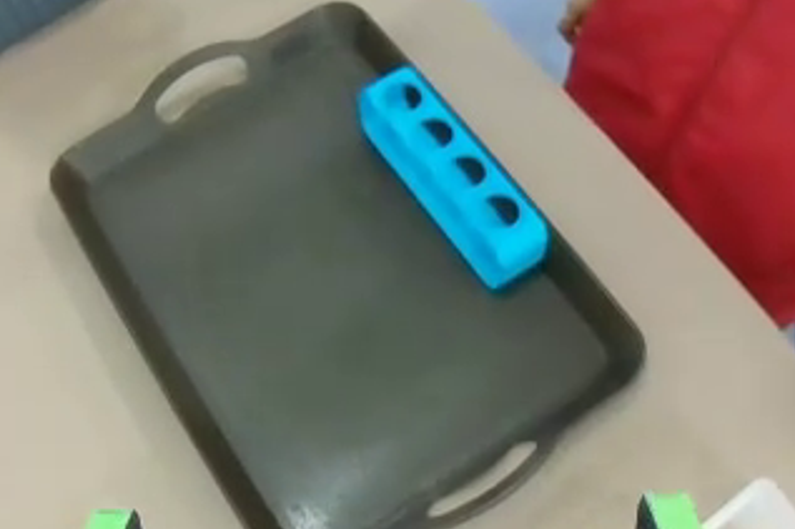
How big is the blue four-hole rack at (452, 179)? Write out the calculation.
Physical size ≈ 17.7 cm
Opposite edges: (376, 80), (530, 271)
Apparent size = sqrt((530 - 376)^2 + (271 - 80)^2) = 245 px
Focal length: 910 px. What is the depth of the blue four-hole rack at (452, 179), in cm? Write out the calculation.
Distance from the camera = focal length * physical size / apparent size = 910 * 17.7 / 245 = 65.7 cm
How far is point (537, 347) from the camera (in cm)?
61.6
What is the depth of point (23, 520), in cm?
59.0
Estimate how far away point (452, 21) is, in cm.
74.4
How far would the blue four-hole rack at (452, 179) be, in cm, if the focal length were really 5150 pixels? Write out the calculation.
Distance from the camera = focal length * physical size / apparent size = 5150 * 17.7 / 245 = 372.1 cm
